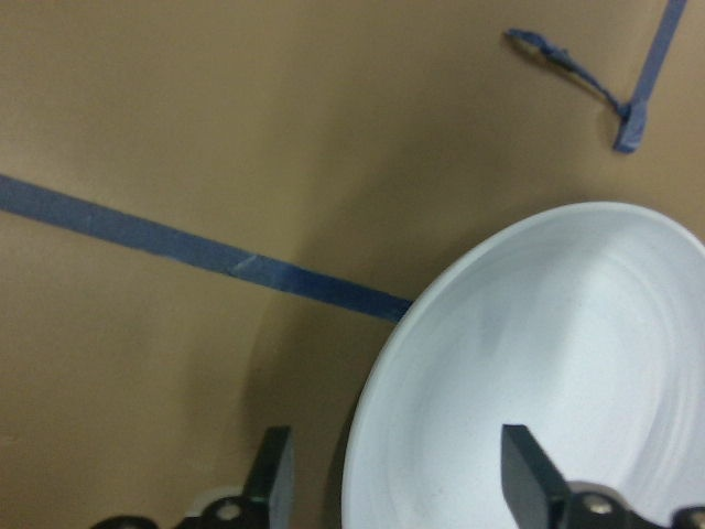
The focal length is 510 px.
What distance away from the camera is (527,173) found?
22.5 centimetres

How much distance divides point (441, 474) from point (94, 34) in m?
0.214

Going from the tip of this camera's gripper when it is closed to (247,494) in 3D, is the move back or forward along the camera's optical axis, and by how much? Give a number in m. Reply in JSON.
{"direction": "back", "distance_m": 0.042}

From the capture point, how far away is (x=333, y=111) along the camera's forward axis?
191mm

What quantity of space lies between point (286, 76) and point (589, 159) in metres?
0.144

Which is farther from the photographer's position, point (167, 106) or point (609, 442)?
point (609, 442)

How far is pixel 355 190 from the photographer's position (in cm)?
19.9

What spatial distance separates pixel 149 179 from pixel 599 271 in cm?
19.2

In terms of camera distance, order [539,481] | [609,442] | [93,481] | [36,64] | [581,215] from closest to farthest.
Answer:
1. [539,481]
2. [36,64]
3. [93,481]
4. [581,215]
5. [609,442]

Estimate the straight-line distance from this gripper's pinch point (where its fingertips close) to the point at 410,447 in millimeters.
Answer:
60

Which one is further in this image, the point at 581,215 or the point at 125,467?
the point at 581,215

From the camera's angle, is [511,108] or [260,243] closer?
[260,243]

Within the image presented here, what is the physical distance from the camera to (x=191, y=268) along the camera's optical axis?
0.601 feet

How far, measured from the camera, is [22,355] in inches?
6.71

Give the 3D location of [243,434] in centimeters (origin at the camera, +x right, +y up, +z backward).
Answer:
(-4.4, -6.7, -20.0)

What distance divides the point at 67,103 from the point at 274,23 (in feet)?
0.242

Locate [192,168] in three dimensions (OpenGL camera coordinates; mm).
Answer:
(-58, 33, -178)

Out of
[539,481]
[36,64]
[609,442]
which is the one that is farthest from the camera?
[609,442]

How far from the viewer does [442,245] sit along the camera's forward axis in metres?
0.216

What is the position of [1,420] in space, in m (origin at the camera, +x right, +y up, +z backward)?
(-0.120, -0.053, -0.171)

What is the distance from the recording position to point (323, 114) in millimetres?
190

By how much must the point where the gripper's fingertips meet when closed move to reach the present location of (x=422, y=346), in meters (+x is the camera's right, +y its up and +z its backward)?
(0.015, 0.025, -0.047)

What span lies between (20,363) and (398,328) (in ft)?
0.435

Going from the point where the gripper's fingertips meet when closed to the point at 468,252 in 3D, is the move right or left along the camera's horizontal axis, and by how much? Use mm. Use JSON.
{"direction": "right", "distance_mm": 33}

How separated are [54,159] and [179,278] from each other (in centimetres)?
5.5

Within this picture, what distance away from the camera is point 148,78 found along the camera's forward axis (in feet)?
0.557

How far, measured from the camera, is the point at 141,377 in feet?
0.604
